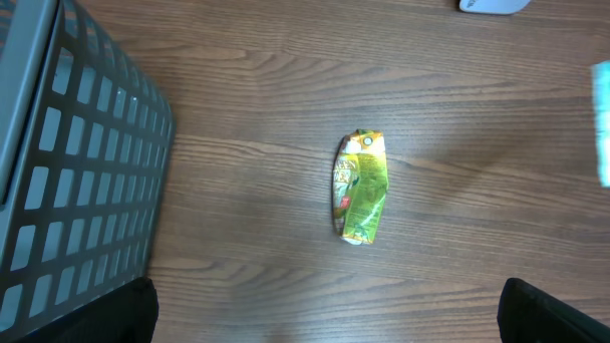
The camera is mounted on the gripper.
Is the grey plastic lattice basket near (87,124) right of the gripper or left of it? left
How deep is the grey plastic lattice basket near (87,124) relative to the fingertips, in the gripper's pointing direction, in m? 0.153 m
